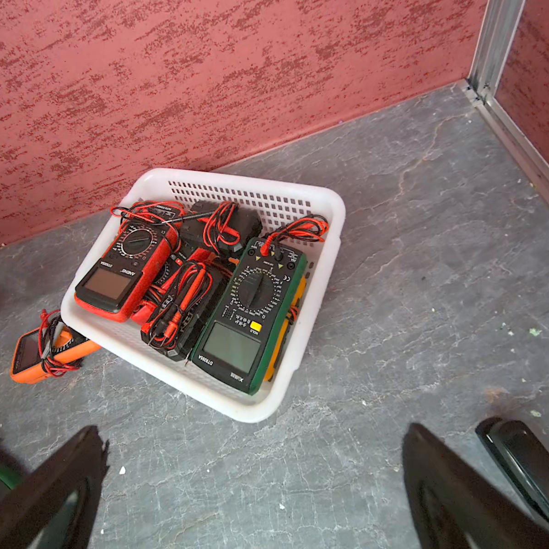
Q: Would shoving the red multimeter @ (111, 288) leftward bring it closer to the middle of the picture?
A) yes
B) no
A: B
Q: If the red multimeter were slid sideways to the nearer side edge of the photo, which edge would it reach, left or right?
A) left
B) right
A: A
